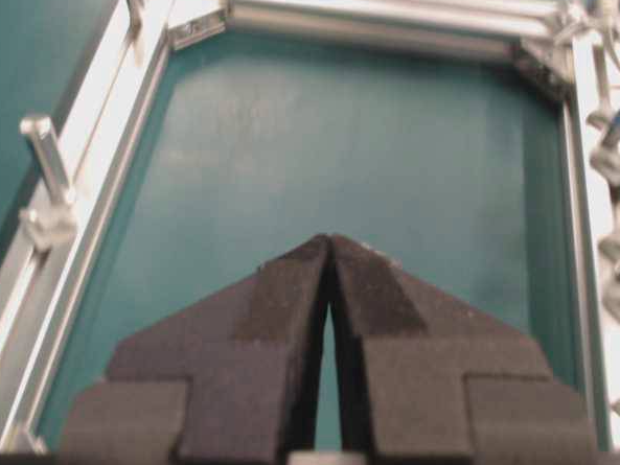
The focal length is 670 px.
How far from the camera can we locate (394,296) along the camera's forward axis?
10.2cm

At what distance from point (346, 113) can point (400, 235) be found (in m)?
0.089

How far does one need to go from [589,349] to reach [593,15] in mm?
220

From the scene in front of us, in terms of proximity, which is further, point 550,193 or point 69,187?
point 550,193

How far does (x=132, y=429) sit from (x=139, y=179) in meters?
0.310

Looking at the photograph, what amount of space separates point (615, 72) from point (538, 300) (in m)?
0.152

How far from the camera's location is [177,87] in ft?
1.325

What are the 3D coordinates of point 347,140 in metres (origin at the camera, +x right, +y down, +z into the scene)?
(0.022, -0.054, 0.388)

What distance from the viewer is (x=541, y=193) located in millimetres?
375

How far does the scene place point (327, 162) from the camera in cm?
37.9

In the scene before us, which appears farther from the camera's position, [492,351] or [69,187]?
[69,187]

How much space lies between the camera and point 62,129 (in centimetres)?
38.0

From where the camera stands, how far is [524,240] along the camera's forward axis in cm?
35.8

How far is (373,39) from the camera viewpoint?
427mm

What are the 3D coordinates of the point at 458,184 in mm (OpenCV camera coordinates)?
(84, -27, 375)

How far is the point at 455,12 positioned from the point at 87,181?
247 millimetres

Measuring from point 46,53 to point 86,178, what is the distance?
128mm

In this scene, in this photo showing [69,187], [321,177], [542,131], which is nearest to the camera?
[69,187]

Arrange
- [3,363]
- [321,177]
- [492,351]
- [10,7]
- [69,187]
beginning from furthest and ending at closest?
[10,7]
[321,177]
[69,187]
[3,363]
[492,351]

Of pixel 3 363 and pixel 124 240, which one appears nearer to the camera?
pixel 3 363

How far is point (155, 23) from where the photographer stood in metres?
0.395

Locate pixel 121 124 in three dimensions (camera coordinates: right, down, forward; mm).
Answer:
(-101, -58, 356)

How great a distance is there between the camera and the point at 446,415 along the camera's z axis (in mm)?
71
